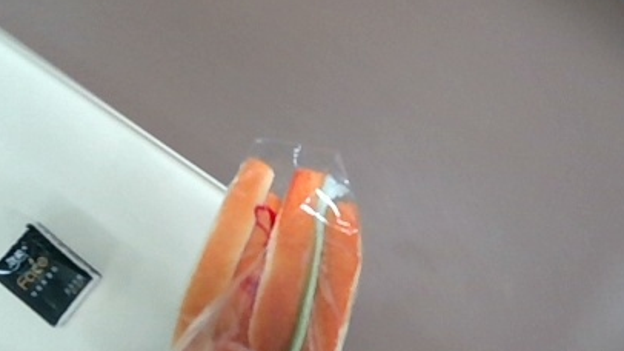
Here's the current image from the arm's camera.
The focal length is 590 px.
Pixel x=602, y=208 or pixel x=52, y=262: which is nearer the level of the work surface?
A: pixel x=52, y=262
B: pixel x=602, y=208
B
